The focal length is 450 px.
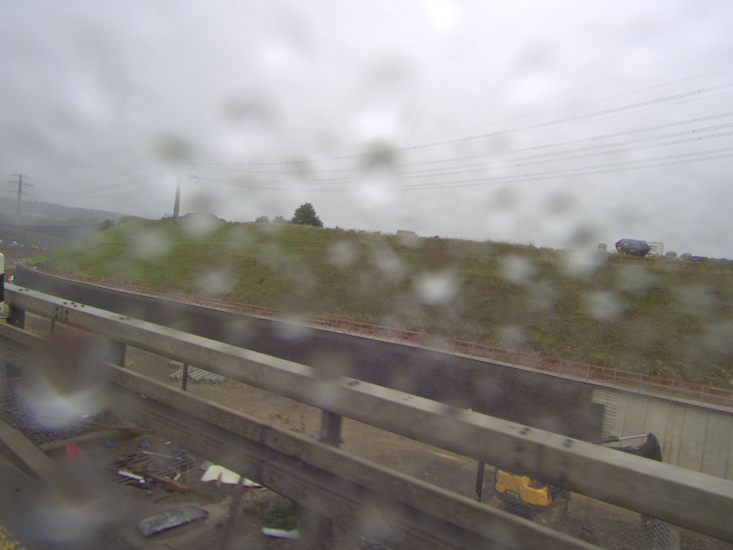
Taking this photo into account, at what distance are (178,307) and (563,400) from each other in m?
56.6

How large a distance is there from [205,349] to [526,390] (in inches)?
1741

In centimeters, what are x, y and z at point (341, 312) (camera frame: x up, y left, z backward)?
(-438, 296, -5411)

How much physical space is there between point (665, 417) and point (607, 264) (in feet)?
68.0

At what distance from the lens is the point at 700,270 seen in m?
42.5

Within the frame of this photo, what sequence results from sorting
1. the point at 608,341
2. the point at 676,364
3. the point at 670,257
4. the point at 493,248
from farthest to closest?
the point at 493,248 → the point at 670,257 → the point at 608,341 → the point at 676,364

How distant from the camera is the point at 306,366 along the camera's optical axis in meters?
50.7

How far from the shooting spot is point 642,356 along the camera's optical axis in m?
35.5

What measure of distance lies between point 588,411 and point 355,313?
2773 cm

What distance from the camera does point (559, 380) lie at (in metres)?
34.7

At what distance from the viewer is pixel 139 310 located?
7759 cm

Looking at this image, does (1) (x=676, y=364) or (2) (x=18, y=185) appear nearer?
(2) (x=18, y=185)

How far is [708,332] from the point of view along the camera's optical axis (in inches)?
1409

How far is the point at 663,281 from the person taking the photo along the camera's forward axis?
4246 cm

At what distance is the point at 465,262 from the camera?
56.4 m

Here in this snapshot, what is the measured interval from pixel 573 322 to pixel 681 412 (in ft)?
40.4

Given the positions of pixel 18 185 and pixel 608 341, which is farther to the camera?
pixel 608 341

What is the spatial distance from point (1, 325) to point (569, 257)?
2253 inches

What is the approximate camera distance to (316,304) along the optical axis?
5790cm

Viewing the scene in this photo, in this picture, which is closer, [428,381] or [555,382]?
[555,382]

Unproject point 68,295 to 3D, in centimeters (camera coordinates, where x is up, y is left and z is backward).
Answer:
(-20, 294, -462)

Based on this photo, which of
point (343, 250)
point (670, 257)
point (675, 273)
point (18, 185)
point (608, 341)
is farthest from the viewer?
point (343, 250)

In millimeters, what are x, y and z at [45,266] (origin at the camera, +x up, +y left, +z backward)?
(71, 3126, -4581)
